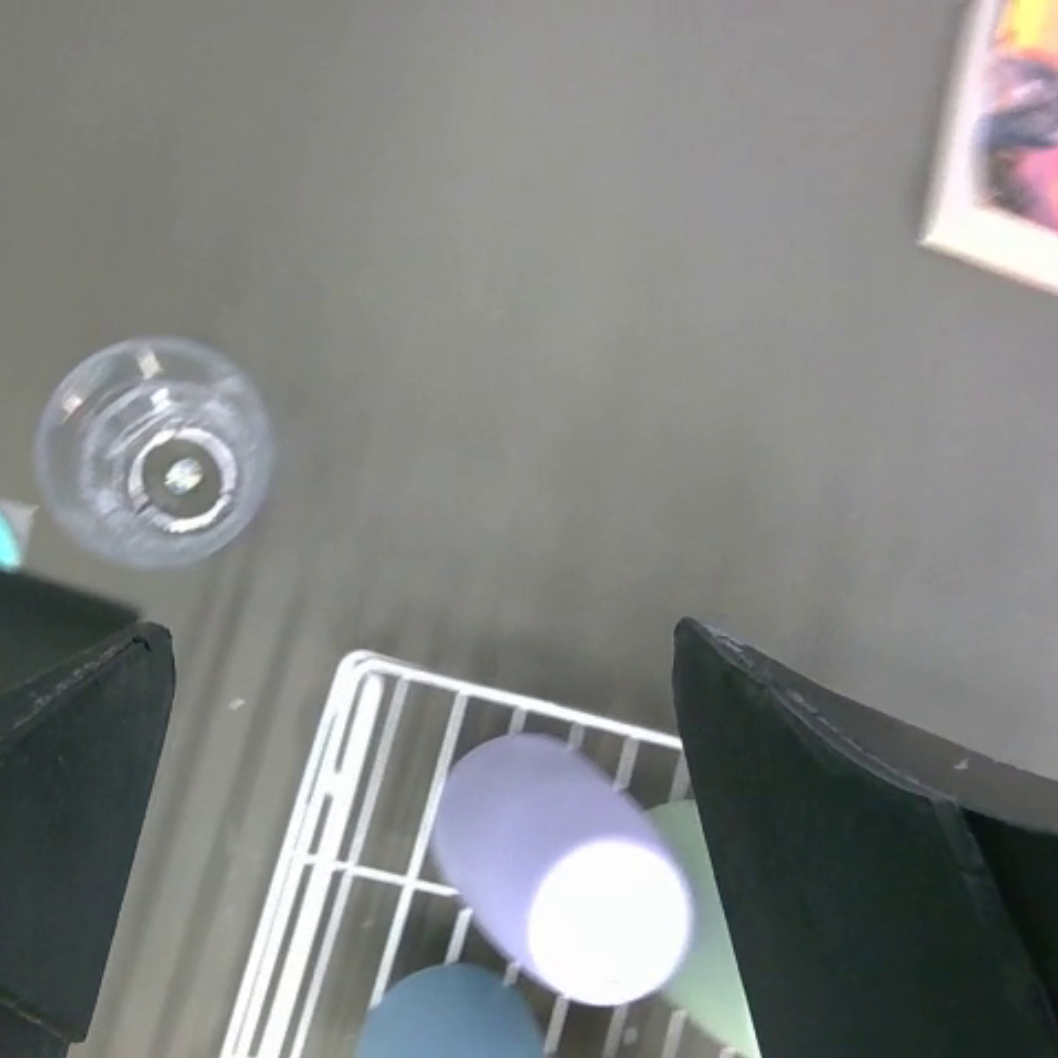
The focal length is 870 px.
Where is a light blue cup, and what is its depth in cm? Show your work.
Location: (453, 1010)
Edges: (369, 1011), (529, 1011)
Span in the image = 529 − 369 = 160 px
Physical span ≈ 6.5 cm
Depth = focal length × physical span / span in the image = 870 × 6.5 / 160 = 35.3 cm
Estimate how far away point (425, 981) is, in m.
0.348
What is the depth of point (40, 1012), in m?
0.099
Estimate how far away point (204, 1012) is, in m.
0.387
